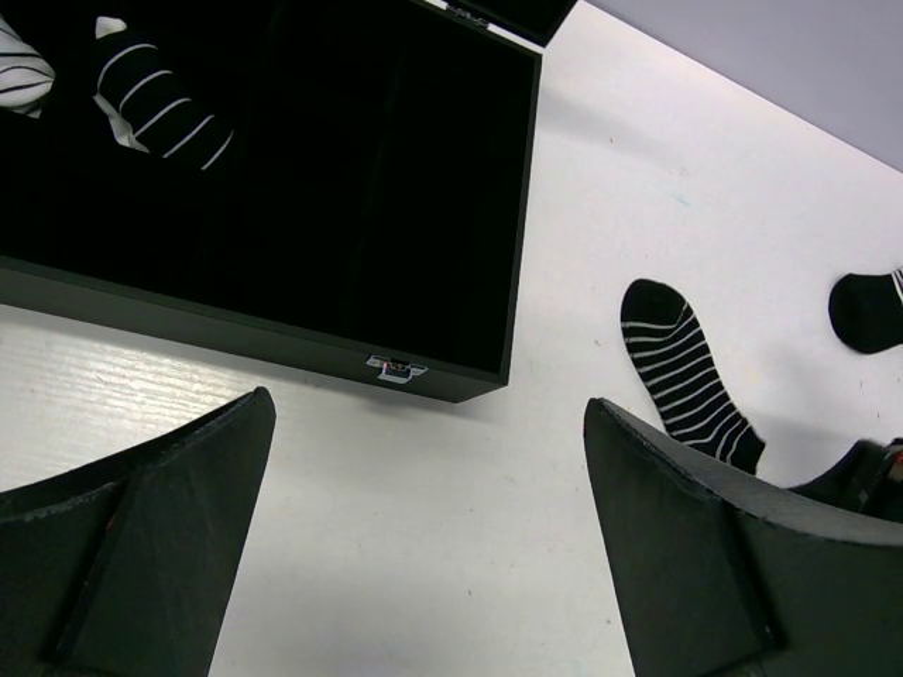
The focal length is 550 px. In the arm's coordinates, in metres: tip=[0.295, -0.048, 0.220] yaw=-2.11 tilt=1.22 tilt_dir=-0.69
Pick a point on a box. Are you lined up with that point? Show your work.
Box: at (353, 250)
Where the gripper would land if it went straight down: (306, 465)
Error right in the picture: about 0.014 m
Error up in the picture: about 0.134 m
Picture right, in the arm's axes = (cos(yaw), sin(yaw)) = (cos(-2.11), sin(-2.11)) = (-0.513, -0.858)
Picture up, in the arm's axes = (-sin(yaw), cos(yaw)) = (0.858, -0.513)
Move = error right * picture right + error up * picture up = 0.014 * (-0.513, -0.858) + 0.134 * (0.858, -0.513) = (0.108, -0.081) m
New position = tip + move = (0.295, -0.048) + (0.108, -0.081) = (0.403, -0.129) m
Distance to move = sqrt(0.108^2 + (-0.081)^2) = 0.135 m
Lined up (within 0.02 m)? 0.135 >= 0.02, so no
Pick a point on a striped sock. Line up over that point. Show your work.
Striped sock: at (155, 119)
Where the gripper would land if it went straight down: (306, 465)
Error right in the picture: about -0.107 m
Error up in the picture: about 0.176 m
Picture right, in the arm's axes = (cos(yaw), sin(yaw)) = (cos(-2.11), sin(-2.11)) = (-0.513, -0.858)
Picture up, in the arm's axes = (-sin(yaw), cos(yaw)) = (0.858, -0.513)
Move = error right * picture right + error up * picture up = -0.107 * (-0.513, -0.858) + 0.176 * (0.858, -0.513) = (0.206, 0.002) m
New position = tip + move = (0.295, -0.048) + (0.206, 0.002) = (0.501, -0.046) m
Distance to move = sqrt(0.206^2 + 0.002^2) = 0.206 m
Lined up already (within 0.02 m)? 0.206 >= 0.02, so no
